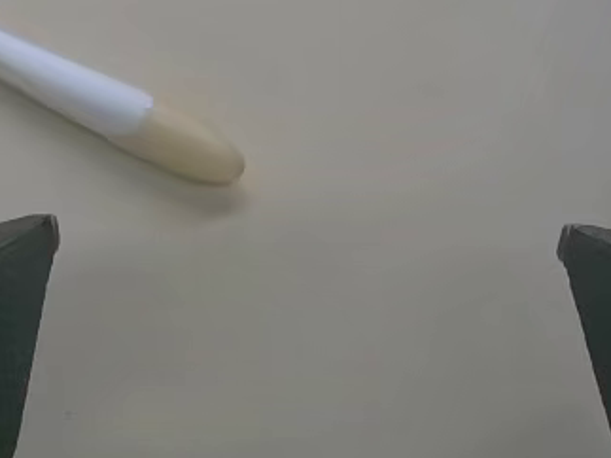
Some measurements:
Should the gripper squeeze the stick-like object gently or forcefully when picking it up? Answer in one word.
Gently
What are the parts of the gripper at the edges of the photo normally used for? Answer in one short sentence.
They are used to grasp and hold objects.
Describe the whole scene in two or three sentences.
A slender object with a white shaft and a rounded beige end reaches in from the upper left over a plain, pale grey surface. Two dark gripper fingers show at the left and right edges, with empty space between them. The picture is slightly blurry.
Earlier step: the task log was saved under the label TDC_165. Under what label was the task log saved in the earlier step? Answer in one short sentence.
The task log was saved under the label TDC_165.
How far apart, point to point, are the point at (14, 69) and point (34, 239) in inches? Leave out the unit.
3.4
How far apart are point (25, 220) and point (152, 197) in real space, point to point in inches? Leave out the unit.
2.3
